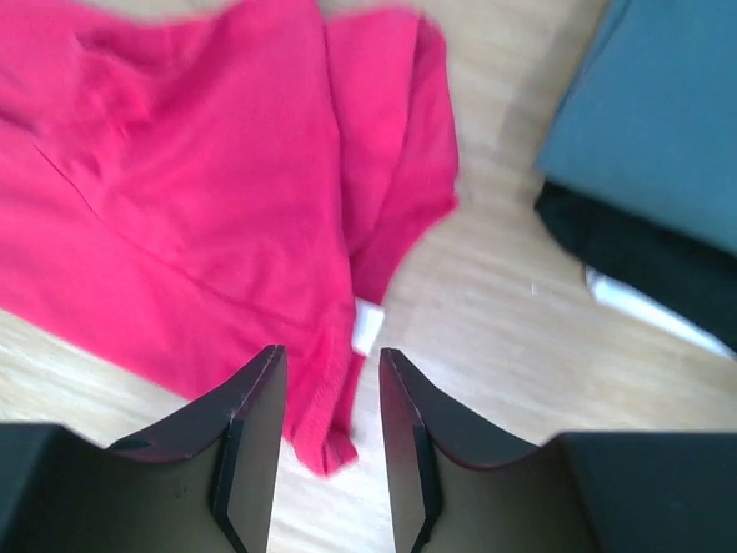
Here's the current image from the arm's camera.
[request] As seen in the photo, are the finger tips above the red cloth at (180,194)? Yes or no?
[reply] no
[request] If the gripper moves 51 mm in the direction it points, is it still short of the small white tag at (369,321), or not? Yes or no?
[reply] yes
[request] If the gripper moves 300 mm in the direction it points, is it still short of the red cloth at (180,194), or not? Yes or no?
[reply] no
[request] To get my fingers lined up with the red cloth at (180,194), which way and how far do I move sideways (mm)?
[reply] 91 mm to the left
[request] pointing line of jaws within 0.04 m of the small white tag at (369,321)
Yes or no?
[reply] no
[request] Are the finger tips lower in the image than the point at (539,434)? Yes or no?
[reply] no
